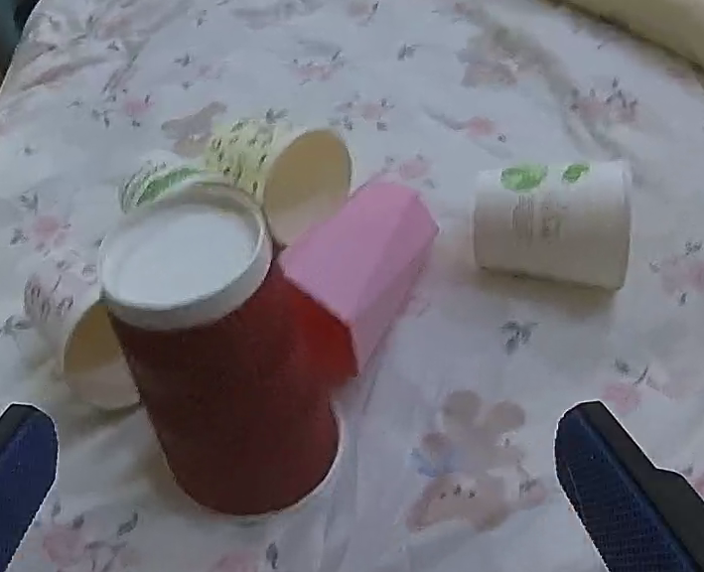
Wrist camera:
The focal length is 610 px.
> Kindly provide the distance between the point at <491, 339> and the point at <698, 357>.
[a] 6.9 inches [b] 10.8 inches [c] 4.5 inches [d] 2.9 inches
c
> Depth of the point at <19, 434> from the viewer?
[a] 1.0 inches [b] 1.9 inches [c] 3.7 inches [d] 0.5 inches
c
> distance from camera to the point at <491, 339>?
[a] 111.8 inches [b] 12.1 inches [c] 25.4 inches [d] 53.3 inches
b
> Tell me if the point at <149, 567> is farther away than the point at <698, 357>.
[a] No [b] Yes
a
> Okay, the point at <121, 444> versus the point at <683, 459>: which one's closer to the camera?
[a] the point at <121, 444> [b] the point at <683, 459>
b
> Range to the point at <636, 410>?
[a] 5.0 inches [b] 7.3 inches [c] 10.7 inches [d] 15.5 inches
c
